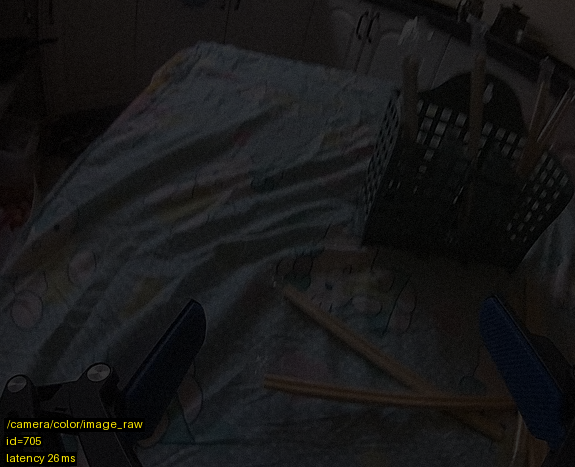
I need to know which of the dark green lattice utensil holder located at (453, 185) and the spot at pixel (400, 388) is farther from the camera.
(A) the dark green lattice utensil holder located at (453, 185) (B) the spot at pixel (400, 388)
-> A
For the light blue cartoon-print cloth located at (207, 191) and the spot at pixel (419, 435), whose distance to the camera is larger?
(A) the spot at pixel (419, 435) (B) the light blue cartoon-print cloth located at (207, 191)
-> B
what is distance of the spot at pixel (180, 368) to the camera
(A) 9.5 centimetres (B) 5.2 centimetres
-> A
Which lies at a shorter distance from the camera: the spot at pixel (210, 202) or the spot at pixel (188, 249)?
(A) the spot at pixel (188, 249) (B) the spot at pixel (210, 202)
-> A
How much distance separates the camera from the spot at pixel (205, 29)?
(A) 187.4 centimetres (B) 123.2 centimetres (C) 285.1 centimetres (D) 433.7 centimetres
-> B
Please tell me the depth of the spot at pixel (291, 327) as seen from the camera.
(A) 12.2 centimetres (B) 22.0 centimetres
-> B
